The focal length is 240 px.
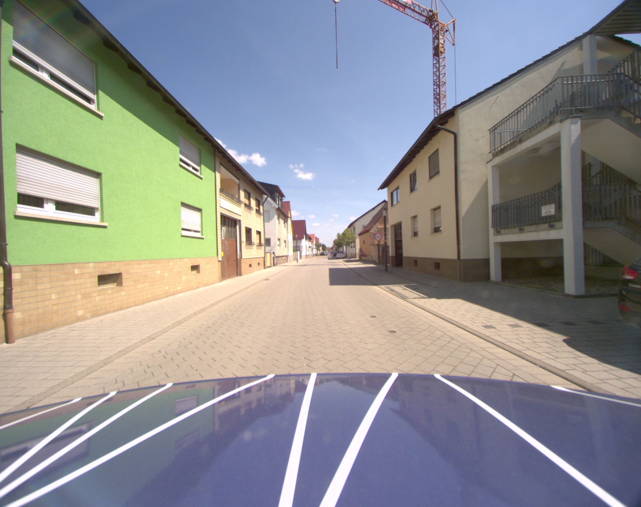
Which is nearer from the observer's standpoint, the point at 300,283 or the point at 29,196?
the point at 29,196

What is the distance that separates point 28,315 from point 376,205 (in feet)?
149

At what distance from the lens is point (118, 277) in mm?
6533

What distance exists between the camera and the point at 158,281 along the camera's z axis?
8.19 m

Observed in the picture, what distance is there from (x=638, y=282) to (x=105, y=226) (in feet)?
35.0

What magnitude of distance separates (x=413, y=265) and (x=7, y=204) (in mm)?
16676

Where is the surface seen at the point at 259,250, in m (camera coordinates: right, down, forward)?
(-5.42, -0.25, 20.96)

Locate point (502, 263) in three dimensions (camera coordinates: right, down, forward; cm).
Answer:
(745, 41, 1003)

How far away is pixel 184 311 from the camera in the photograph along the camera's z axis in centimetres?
717

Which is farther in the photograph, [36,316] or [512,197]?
[512,197]

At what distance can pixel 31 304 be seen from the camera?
4548mm

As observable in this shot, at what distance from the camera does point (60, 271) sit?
5.09m

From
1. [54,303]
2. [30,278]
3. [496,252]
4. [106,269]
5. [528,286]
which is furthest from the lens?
[496,252]

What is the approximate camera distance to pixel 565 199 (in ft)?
21.9

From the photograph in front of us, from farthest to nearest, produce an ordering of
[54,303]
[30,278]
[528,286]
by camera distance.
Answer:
[528,286]
[54,303]
[30,278]

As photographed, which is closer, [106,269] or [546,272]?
[106,269]

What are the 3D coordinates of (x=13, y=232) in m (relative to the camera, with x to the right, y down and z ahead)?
(-5.79, -0.40, 4.36)

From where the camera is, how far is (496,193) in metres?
9.43

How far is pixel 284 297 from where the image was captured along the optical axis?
9067 millimetres

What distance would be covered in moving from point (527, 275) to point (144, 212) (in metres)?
14.5

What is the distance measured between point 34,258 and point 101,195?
2.20 m

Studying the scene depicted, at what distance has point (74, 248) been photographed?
5.45 m

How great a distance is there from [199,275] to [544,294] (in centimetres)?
1272
